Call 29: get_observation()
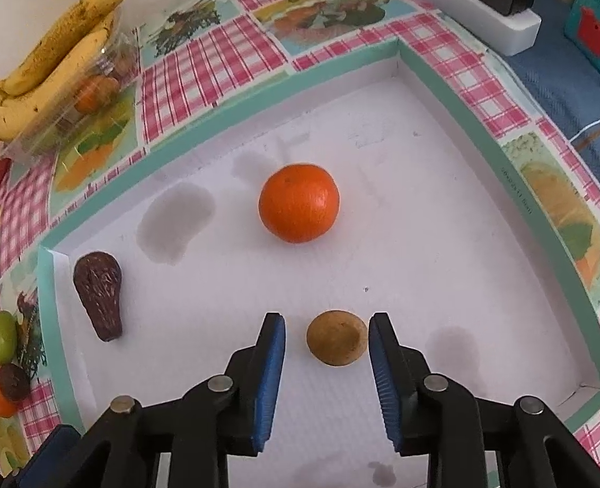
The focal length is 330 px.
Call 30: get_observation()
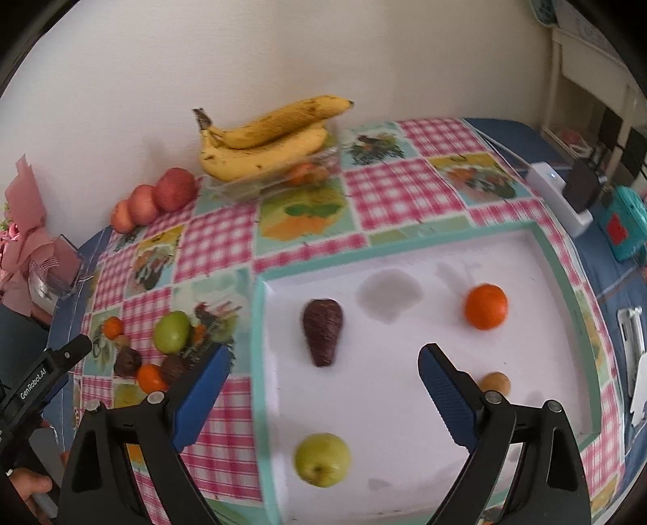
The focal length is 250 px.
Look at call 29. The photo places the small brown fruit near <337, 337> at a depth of 133 mm.
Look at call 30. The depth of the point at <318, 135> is 278 mm.
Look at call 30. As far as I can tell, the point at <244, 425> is 187 mm from the camera.
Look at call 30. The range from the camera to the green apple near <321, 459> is 121 mm.
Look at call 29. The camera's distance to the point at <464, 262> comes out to 148 mm.
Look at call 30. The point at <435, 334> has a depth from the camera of 189 mm.
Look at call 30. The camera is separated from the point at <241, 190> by 286 mm.
